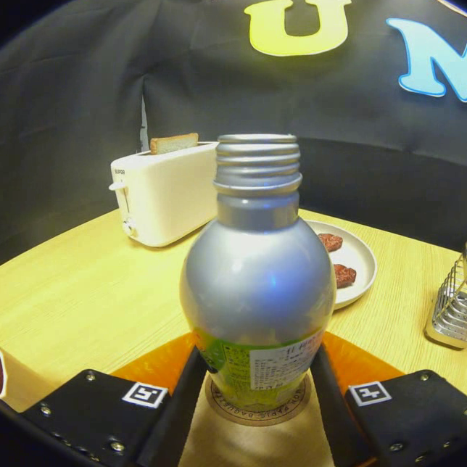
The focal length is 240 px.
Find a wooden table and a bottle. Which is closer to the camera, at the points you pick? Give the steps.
Wooden table: pixel (78, 295), depth ≈ 27.2 cm
Bottle: pixel (258, 280), depth ≈ 7.0 cm
Depths: 7.0 < 27.2
Answer: bottle
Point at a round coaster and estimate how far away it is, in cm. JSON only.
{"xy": [256, 417], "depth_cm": 12.8}
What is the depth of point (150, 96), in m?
0.739
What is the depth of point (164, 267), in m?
0.329
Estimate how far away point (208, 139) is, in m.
0.680
